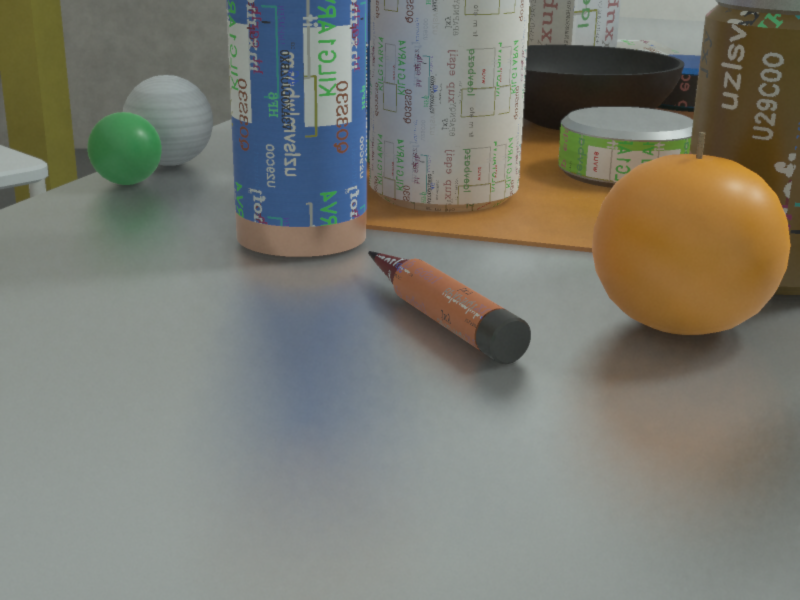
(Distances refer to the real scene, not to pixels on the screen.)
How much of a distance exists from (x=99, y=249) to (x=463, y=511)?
0.286 metres

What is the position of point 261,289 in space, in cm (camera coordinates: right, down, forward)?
(-6.2, -0.5, 47.5)

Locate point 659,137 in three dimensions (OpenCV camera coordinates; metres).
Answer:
(0.153, -0.095, 0.622)

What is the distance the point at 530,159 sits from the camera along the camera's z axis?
0.703m

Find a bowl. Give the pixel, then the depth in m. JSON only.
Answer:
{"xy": [593, 89], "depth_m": 0.734}

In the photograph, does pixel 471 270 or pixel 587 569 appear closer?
pixel 587 569

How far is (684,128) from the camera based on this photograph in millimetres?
634

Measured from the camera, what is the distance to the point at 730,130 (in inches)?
17.96

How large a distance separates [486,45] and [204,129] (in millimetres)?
204

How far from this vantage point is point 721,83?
0.456 metres

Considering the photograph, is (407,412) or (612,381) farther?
(612,381)

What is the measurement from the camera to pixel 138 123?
24.34 inches

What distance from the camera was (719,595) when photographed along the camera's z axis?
0.274 metres

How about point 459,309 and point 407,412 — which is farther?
point 459,309

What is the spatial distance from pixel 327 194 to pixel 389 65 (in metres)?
0.101

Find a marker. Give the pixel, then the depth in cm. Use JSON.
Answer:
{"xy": [457, 307], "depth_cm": 41.8}

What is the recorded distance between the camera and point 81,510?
30.6cm

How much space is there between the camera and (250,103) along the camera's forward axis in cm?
49.1

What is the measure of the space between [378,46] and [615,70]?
0.345 meters
